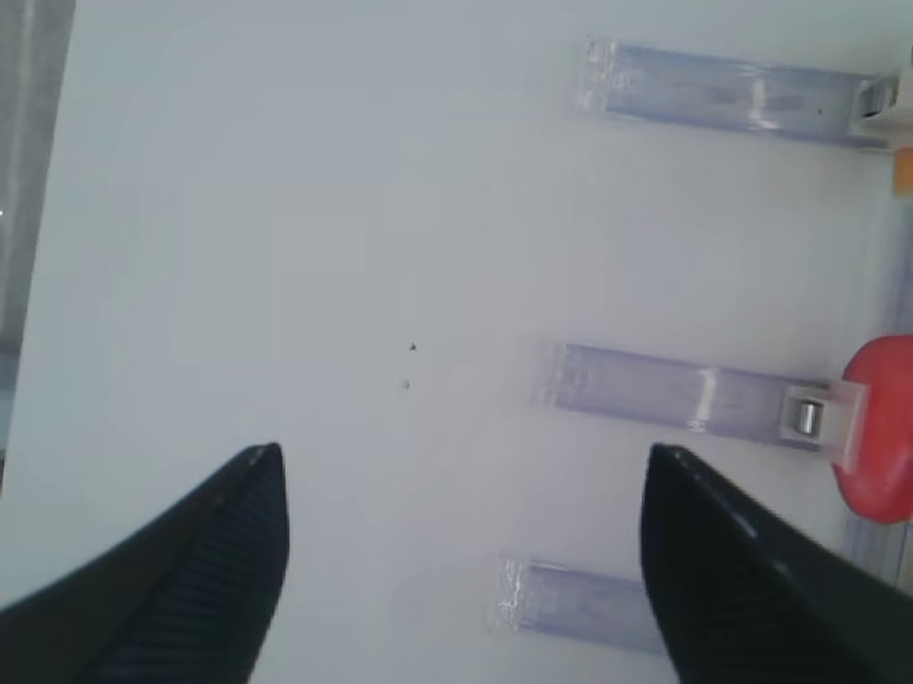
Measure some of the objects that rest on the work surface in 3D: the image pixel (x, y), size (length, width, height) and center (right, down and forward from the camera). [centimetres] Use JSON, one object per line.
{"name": "clear plastic holder", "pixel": [805, 415], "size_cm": [13.1, 3.7, 5.1], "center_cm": [11.0, 2.6, 33.0]}

